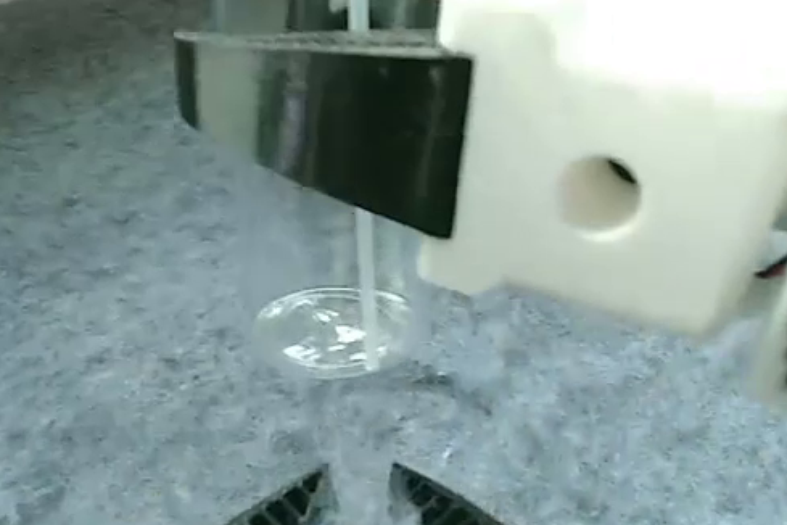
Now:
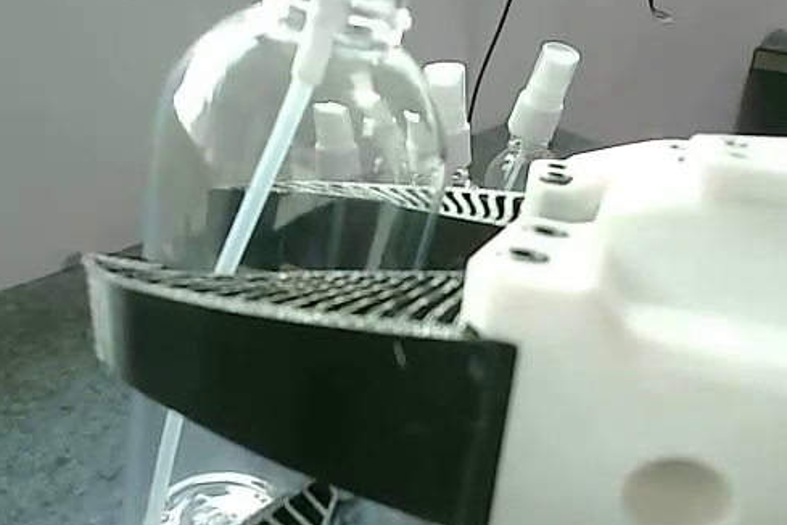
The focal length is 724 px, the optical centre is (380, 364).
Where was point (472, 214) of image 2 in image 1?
out of view
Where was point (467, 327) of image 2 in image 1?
moved
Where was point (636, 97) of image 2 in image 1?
out of view
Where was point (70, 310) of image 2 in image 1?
[62, 27]
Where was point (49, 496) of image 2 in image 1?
[56, 238]
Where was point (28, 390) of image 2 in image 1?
[23, 120]
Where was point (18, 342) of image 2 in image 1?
[8, 64]
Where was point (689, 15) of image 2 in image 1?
out of view
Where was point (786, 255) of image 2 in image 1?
out of view
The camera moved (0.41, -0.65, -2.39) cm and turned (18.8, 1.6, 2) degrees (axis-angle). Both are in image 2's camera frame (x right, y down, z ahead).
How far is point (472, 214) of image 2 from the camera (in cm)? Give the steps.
Same point in image 1: out of view, so can't triangulate
Depth ≈ 13.2 cm
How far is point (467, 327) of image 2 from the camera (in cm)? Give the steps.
Same point in image 1: it moved, so can't triangulate
Depth ≈ 7.3 cm
